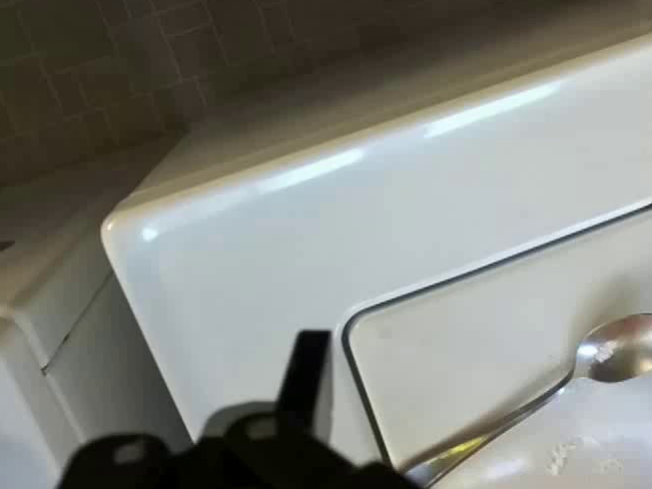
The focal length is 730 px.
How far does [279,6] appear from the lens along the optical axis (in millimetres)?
1164

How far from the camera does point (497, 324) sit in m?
0.36

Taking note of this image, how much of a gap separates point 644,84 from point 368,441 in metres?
0.22

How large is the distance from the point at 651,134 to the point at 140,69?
3.168 ft

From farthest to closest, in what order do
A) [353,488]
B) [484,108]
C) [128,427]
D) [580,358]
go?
[128,427], [580,358], [484,108], [353,488]

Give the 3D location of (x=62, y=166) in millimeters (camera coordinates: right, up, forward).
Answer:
(-410, 120, 1201)

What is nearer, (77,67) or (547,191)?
(547,191)

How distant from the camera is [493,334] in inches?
14.27

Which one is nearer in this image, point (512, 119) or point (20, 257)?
point (512, 119)

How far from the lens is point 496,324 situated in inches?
14.23

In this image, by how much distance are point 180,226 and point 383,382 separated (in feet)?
0.41

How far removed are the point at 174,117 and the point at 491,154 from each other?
92.8 cm

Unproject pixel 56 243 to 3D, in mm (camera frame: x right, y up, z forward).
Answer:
(-184, 0, 525)

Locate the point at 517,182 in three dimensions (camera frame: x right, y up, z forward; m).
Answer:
(0.091, 0.029, 0.344)

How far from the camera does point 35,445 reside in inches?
14.32

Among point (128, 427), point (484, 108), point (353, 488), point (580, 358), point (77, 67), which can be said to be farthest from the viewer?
point (77, 67)

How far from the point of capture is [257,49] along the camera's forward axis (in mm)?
1178

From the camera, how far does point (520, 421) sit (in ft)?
1.22

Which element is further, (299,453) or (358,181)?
(358,181)

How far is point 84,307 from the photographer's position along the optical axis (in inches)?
18.33

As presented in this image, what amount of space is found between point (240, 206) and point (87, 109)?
0.93 m

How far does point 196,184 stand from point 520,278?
0.530 feet

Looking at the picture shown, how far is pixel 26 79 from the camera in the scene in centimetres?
117.6
